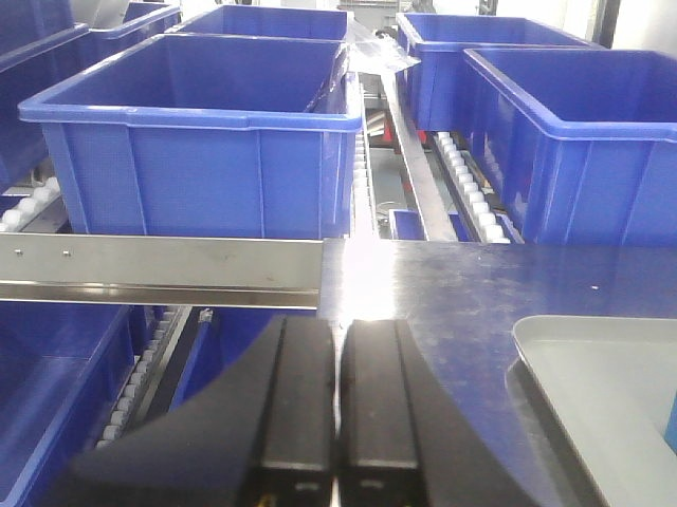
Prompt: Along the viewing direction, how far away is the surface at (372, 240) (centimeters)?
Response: Roughly 57.7 centimeters from the viewpoint.

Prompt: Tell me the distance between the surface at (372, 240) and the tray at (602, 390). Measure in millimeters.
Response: Straight line: 284 millimeters.

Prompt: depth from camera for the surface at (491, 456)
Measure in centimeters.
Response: Roughly 7.7 centimeters.

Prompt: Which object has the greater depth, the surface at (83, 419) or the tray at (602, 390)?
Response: The farther one is the surface at (83, 419).

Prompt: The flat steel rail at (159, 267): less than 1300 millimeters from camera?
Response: yes

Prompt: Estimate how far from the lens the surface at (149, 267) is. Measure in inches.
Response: Around 24.1 inches.

